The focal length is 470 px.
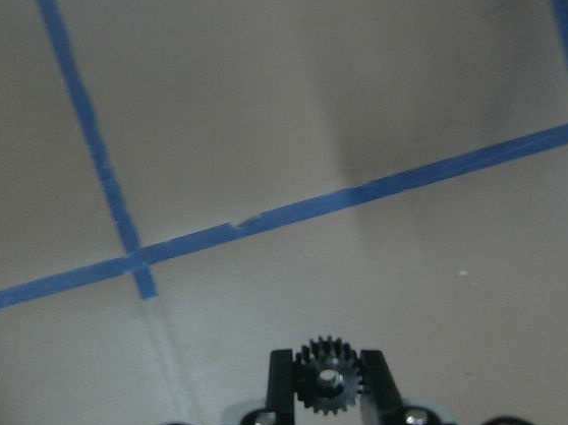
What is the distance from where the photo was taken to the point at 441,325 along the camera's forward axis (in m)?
0.250

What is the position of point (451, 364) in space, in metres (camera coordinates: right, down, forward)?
(0.090, 0.082, 0.253)

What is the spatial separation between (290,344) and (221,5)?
18.0cm

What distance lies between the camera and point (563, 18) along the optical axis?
0.225 metres

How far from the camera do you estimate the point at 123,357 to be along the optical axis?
26.3cm

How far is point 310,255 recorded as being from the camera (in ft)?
0.817

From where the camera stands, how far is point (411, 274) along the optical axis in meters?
0.247

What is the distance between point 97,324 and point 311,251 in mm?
125

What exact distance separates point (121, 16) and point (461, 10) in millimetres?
170

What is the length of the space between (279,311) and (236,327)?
25mm

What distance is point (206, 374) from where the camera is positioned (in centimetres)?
26.1

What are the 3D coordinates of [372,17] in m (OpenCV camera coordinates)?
(0.044, -0.097, 0.231)

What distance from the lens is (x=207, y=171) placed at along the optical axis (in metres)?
0.246

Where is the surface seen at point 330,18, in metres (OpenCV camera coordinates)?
(0.023, -0.096, 0.232)

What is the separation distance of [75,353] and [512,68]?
0.276 meters

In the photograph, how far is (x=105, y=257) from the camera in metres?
0.256

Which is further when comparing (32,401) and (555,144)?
(32,401)

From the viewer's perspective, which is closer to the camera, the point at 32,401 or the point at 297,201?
the point at 297,201

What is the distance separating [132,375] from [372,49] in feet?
0.711

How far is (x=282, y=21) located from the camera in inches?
9.19
